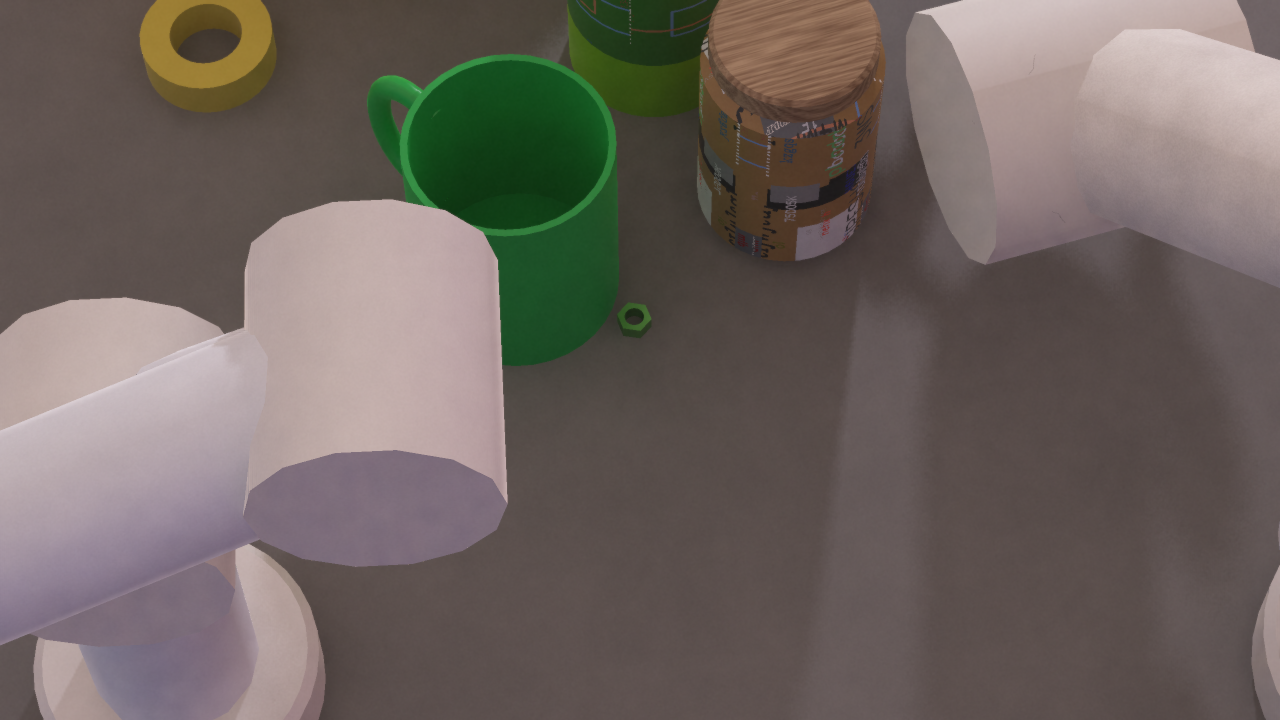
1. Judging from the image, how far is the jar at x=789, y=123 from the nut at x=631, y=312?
~0.4 ft
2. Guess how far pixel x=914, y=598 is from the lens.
~4.0 ft
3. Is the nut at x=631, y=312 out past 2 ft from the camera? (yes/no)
yes
